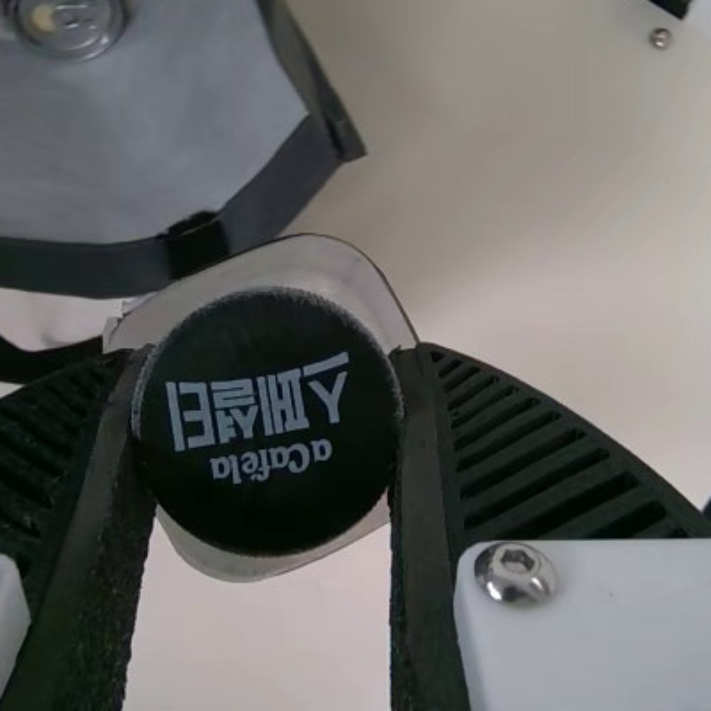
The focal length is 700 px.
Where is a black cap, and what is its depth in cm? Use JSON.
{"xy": [267, 399], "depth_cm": 9.4}
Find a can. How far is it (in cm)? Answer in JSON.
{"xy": [63, 4], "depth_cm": 34.2}
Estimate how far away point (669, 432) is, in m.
0.371
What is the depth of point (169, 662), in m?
0.345
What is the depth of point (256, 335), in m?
0.094
